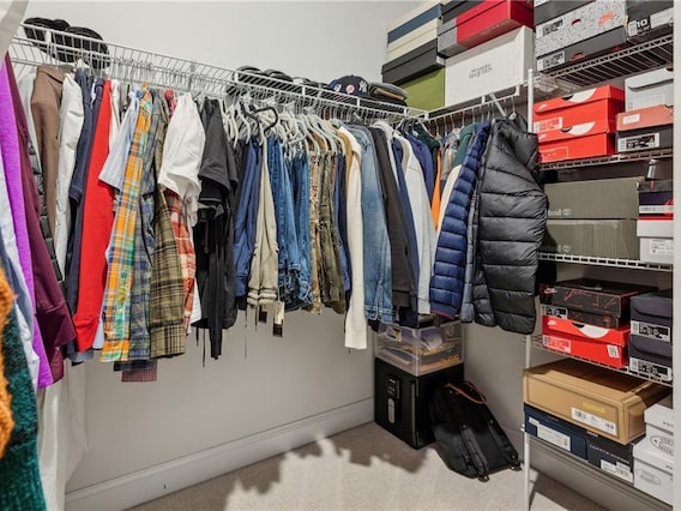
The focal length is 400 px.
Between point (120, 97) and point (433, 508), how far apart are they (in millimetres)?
1942

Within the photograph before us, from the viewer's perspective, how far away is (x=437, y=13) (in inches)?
82.6

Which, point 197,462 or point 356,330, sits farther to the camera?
point 197,462

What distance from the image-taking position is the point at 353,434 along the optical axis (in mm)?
2298

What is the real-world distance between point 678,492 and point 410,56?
2.14m

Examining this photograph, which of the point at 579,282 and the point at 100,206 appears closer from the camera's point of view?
the point at 100,206

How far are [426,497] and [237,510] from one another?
0.81 m

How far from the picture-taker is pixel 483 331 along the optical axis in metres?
2.25

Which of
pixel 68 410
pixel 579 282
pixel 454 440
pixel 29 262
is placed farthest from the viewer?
pixel 454 440

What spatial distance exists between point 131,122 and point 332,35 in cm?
145

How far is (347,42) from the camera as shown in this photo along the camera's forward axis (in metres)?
2.27

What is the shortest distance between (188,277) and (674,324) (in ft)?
4.53

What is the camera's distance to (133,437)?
1.74 metres

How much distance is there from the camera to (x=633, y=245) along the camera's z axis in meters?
1.37

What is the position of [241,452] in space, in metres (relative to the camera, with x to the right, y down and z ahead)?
(-0.49, 0.98, 1.99)

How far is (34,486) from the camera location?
1.52ft

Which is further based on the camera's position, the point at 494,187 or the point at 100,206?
the point at 494,187

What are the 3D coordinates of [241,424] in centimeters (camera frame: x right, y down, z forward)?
(-50, 85, 201)

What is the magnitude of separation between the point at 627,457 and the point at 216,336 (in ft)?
4.66

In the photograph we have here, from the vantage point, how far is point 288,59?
6.76 feet

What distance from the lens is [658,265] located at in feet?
4.22

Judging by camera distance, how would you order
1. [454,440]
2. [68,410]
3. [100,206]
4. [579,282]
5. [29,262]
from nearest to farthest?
[29,262] → [100,206] → [68,410] → [579,282] → [454,440]

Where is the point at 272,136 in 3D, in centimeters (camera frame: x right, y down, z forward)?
(-25, -44, 146)
